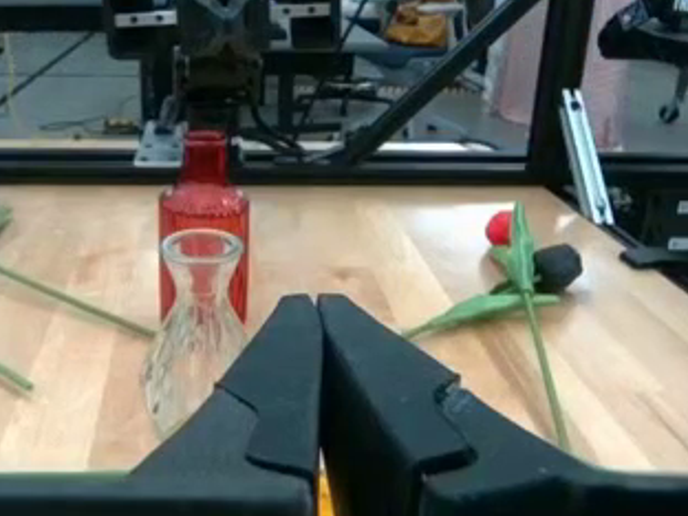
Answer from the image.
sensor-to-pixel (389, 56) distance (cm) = 390.8
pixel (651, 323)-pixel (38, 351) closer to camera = pixel (38, 351)
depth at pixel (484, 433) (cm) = 6.9
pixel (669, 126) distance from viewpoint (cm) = 442.2
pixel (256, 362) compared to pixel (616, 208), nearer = pixel (256, 362)
